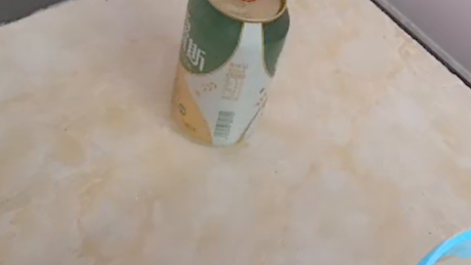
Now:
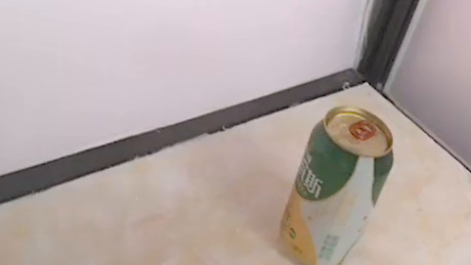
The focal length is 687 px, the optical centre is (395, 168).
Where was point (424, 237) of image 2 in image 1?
[341, 103]
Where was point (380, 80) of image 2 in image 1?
out of view
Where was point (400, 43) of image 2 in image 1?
out of view
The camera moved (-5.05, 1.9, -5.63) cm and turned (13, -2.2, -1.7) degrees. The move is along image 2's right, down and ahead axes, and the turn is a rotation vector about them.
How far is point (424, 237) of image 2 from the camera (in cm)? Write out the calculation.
In image 1: (341, 103)
Lens distortion: small
With the camera's turn undone = (341, 103) rotated by (-13, 2.2, 1.7) degrees = (367, 258)
Parallax in x = 367 - 424 = -57 px
Pixels from centre = 367 - 395 = -28 px
Depth = (focal length * move right - pixels from centre * move ahead) / parallax = (687 * (-5.05) - (-28) * (-5.63)) / (-57) = (-3469.35 - 157.64) / (-57) = -3626.99 / (-57) = 63.6 cm
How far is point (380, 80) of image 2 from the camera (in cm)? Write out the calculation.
In image 1: out of view, so can't triangulate
Depth ~ 84.9 cm
